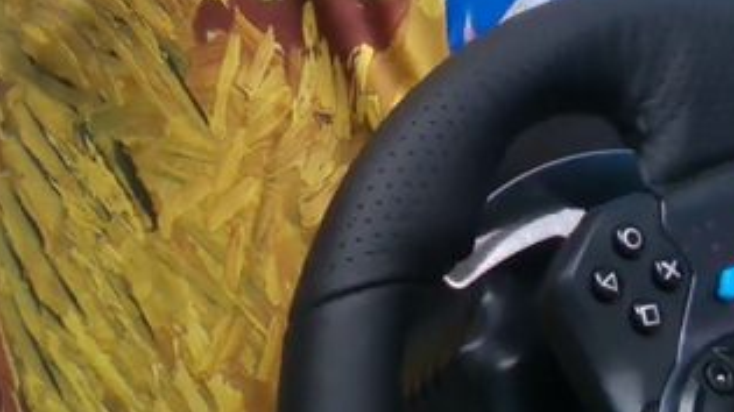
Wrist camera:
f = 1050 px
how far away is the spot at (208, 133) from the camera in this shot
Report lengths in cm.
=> 56.6 centimetres
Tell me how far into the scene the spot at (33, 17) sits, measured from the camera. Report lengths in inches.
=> 24.1 inches
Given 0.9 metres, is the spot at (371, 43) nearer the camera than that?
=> yep
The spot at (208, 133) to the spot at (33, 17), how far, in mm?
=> 138 millimetres
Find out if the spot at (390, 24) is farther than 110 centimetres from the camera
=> nope
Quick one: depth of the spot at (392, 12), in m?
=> 0.518 metres
